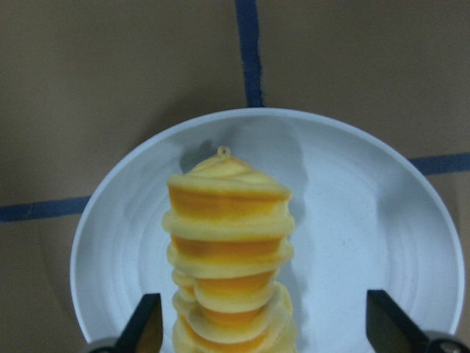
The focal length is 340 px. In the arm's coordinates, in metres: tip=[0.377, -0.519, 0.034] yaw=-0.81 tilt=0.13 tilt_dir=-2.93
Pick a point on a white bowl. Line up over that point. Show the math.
White bowl: pixel (376, 228)
Going straight down, the gripper lands at: (261, 299)
Error right in the image ≈ 0.062 m
Error up in the image ≈ 0.023 m
Image right, in the arm's axes = (cos(yaw), sin(yaw)) = (cos(-0.81), sin(-0.81)) = (0.689, -0.724)
Image up, in the arm's axes = (-sin(yaw), cos(yaw)) = (0.724, 0.689)
Move = error right × image right + error up × image up = 0.062 × (0.689, -0.724) + 0.023 × (0.724, 0.689) = (0.059, -0.029) m
Target = tip + move = (0.377, -0.519) + (0.059, -0.029) = (0.436, -0.548) m
Length of the move = √(0.059² + (-0.029)²) = 0.066 m
Already lined up (within 0.02 m)? 0.066 ≥ 0.02, so no
